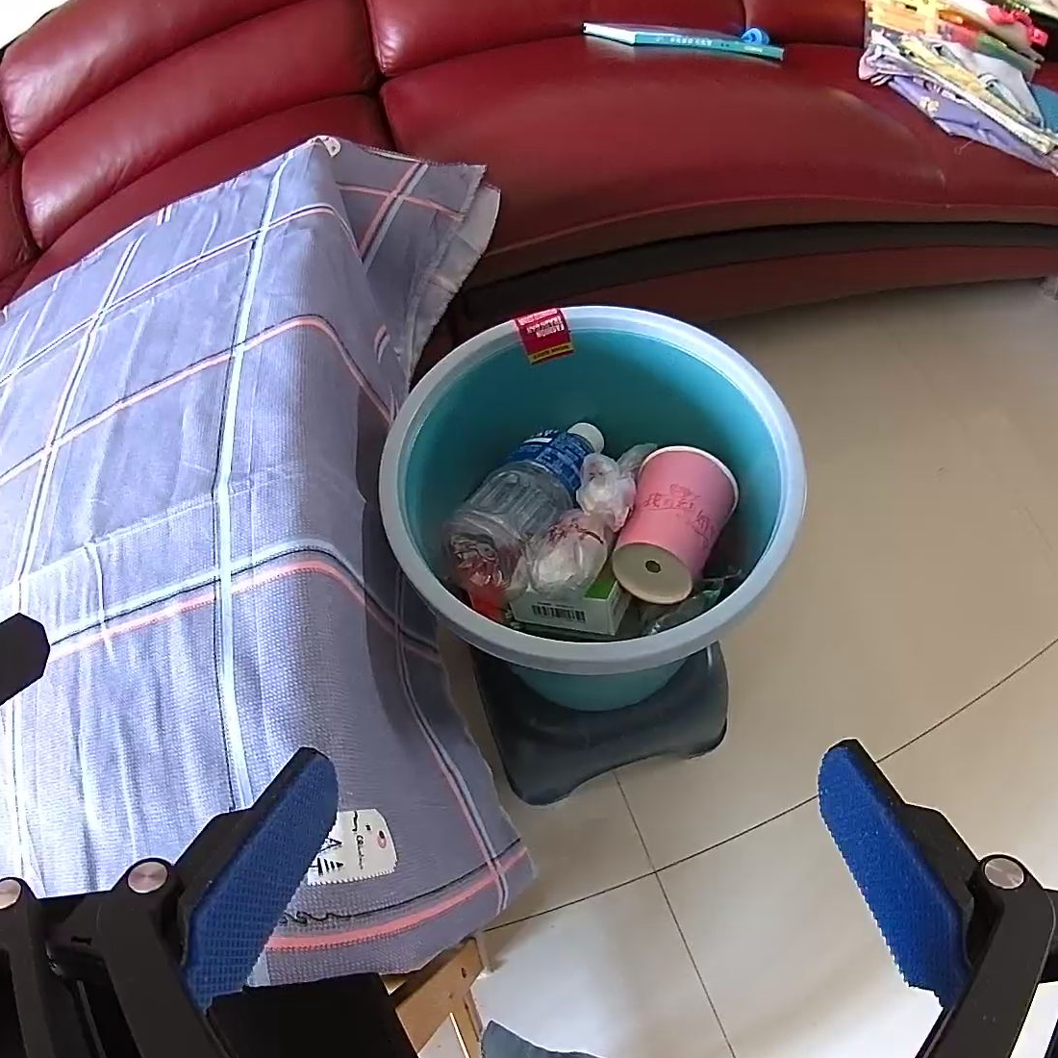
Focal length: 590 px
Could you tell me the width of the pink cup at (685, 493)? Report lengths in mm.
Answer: 53 mm.
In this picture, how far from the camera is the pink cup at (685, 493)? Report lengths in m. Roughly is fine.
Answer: 0.35 m.
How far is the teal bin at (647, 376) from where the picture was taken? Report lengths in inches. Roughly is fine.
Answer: 15 in.
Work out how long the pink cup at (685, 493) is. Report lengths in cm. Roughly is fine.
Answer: 10 cm.
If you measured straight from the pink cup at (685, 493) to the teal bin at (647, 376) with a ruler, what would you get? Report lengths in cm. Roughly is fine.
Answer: 9 cm.
